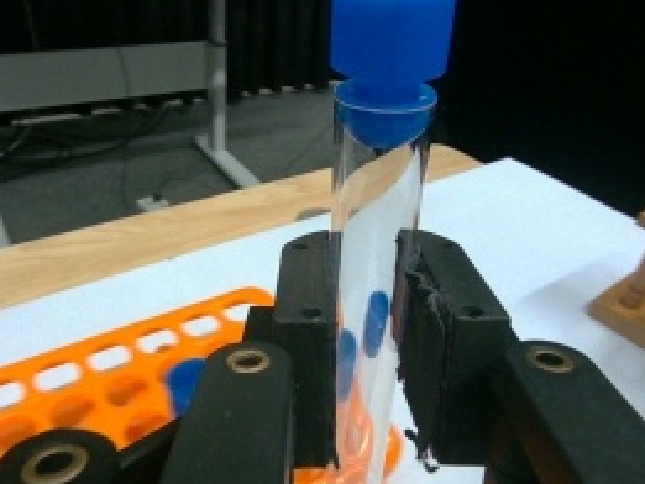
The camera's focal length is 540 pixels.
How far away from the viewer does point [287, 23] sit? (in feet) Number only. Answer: 7.6
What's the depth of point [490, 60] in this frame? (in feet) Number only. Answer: 4.1
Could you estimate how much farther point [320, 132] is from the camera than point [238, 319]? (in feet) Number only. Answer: 6.3
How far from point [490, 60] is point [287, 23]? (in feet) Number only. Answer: 4.3
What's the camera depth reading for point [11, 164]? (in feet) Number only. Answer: 5.6
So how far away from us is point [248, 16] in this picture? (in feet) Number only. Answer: 7.2
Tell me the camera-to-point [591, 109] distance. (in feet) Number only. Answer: 3.4
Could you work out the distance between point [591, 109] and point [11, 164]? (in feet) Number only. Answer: 5.4
